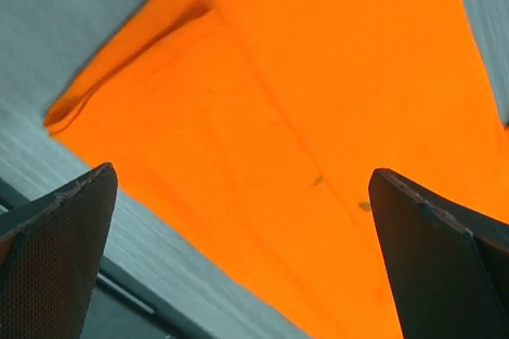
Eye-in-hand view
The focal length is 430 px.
Say whether the orange cloth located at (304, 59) is less than 360 millimetres from the pincer tips. Yes or no?
yes

